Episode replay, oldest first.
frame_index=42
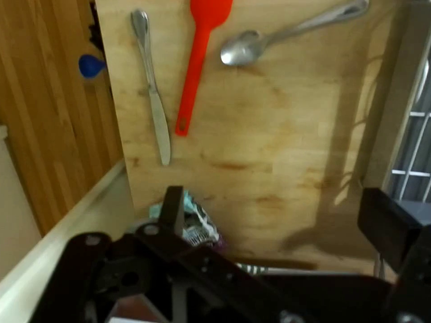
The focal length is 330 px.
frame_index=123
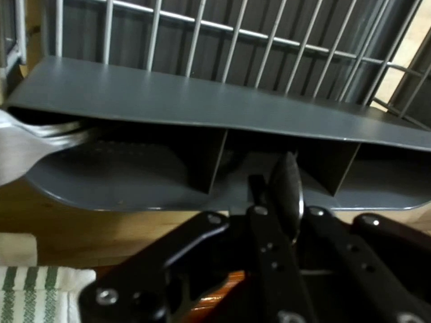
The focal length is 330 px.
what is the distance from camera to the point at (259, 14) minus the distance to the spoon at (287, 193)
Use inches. about 4.3 inches
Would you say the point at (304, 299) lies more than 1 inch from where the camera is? yes
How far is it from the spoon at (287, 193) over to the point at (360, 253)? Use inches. about 2.1 inches
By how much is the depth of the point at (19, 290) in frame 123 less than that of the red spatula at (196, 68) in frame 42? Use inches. 11.2 inches
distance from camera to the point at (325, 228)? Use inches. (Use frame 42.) about 22.7 inches
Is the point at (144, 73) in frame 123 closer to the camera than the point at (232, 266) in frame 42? no
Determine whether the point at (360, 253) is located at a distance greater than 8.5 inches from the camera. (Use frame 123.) no
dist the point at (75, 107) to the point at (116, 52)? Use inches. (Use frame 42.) about 48.1 inches
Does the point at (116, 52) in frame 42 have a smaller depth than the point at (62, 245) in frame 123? no
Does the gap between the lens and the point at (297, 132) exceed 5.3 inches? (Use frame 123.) yes
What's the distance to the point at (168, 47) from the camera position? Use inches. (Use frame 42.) about 19.0 inches
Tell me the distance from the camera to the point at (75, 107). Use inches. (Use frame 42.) about 62.8 inches
